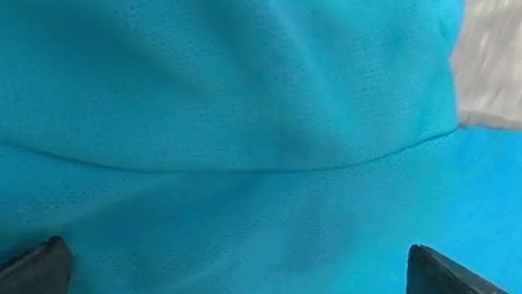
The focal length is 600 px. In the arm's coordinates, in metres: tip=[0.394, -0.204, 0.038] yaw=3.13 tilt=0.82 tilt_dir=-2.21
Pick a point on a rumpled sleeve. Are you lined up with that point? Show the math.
Rumpled sleeve: at (168, 14)
Where the gripper would land if it went straight down: (194, 231)
Gap right in the image ≈ -0.011 m
Gap up in the image ≈ 0.058 m
Image right, in the arm's axes = (cos(yaw), sin(yaw)) = (cos(3.13), sin(3.13)) = (-1.000, 0.012)
Image up, in the arm's axes = (-sin(yaw), cos(yaw)) = (-0.012, -1.000)
Move = gap right * image right + gap up * image up = -0.011 * (-1.000, 0.012) + 0.058 * (-0.012, -1.000) = (0.010, -0.058) m
Goal = tip + move = (0.394, -0.204) + (0.010, -0.058) = (0.404, -0.262) m
Distance to move = sqrt(0.010^2 + (-0.058)^2) = 0.059 m
Lined up (within 0.02 m)? 0.059 >= 0.02, so no
